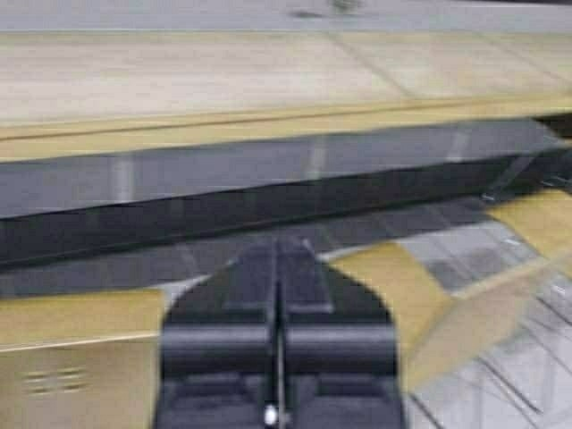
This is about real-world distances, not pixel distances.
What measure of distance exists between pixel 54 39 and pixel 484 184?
1.909 metres

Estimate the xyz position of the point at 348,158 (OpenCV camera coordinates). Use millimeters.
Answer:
(231, -277, 2225)

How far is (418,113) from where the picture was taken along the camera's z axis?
1.576 meters

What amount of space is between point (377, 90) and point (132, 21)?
2.493ft

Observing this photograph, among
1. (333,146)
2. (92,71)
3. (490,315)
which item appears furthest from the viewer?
(333,146)

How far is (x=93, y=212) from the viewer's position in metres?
1.880

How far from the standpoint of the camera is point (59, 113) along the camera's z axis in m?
1.256

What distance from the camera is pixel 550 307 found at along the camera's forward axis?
83.23 inches

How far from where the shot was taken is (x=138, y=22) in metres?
1.776

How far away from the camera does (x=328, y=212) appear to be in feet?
7.687

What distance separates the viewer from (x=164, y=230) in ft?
6.678

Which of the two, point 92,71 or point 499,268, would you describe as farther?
point 499,268

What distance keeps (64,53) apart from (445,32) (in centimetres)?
130.1

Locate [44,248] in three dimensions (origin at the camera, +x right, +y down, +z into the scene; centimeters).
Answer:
(-76.4, 5.2, 187.2)

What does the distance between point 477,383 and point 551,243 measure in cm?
47.5

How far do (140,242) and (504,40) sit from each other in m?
1.541

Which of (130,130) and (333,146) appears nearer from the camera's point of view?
(130,130)

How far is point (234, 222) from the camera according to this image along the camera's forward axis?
215.4 centimetres

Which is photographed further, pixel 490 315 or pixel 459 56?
pixel 459 56

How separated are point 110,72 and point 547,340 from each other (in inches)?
62.39

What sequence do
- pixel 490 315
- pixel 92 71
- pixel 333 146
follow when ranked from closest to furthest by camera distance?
pixel 490 315, pixel 92 71, pixel 333 146

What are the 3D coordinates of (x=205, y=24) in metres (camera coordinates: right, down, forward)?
(-0.255, -0.655, 1.865)

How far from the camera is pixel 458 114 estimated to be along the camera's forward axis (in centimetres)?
160.2
